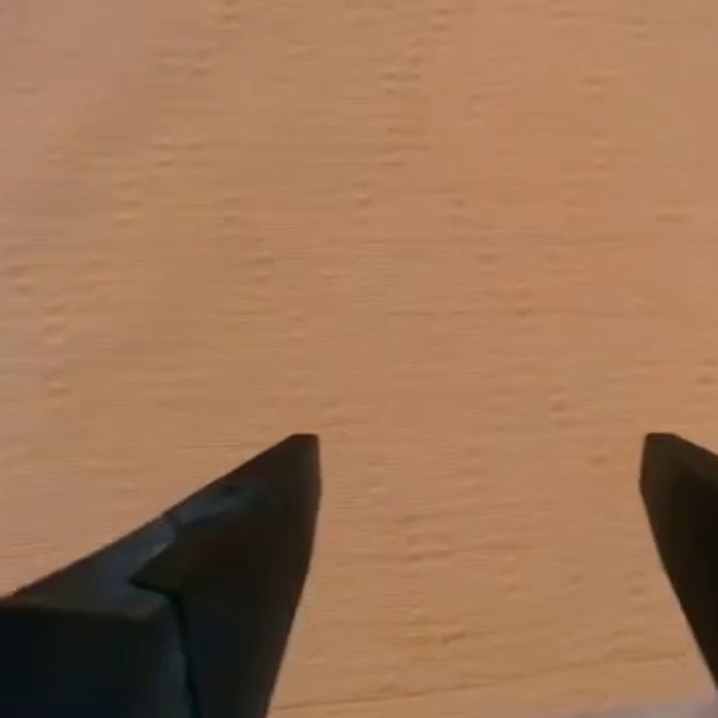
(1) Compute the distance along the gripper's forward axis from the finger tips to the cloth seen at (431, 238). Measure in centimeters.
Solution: Around 11.4 cm to go.
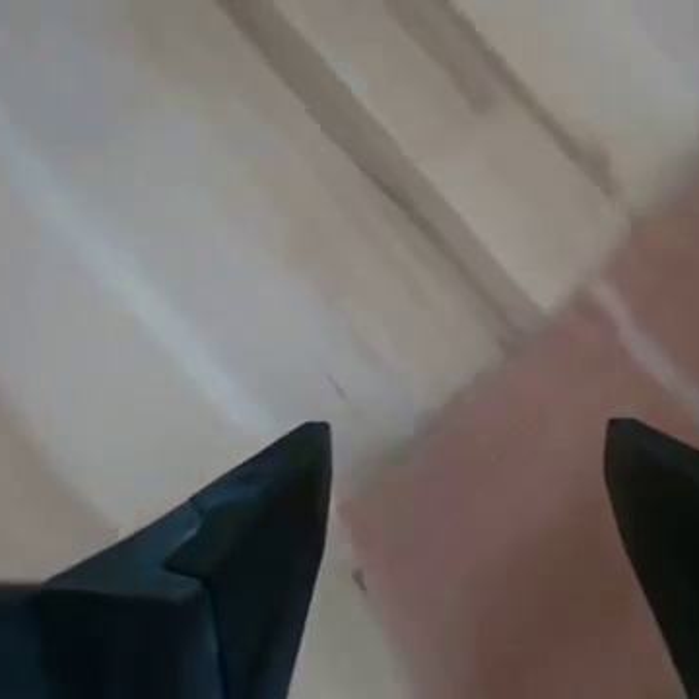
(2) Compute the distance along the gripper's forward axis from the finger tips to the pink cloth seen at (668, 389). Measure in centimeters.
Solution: Around 6.8 cm to go.
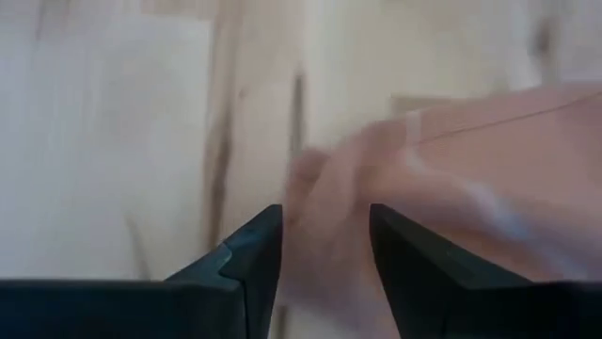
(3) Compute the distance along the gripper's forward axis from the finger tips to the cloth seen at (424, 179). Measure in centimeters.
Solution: Around 3.3 cm to go.
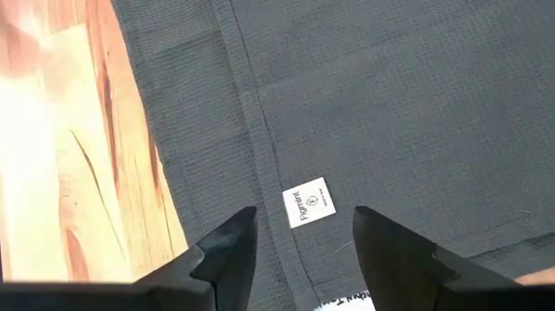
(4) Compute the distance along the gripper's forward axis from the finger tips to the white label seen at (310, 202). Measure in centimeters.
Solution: Around 8.9 cm to go.
